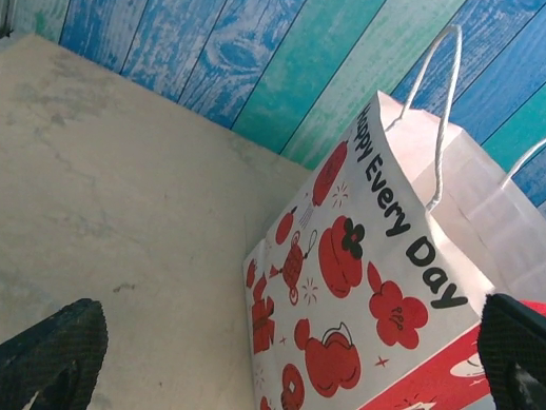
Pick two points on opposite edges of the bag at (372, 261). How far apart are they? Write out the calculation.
Real size ≈ 28.4 cm
Edges: (248, 327), (515, 186)
Size in pixels = √((515 − 248)² + (327 − 186)²) = 302 px
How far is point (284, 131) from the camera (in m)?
0.693
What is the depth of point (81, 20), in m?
0.589
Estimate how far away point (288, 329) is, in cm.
34.6
